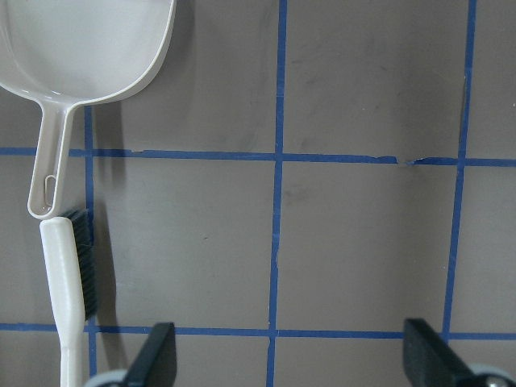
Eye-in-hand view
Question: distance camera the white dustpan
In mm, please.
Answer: 463

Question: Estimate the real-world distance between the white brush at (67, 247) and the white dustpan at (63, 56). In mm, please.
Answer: 237

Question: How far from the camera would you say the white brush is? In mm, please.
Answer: 436

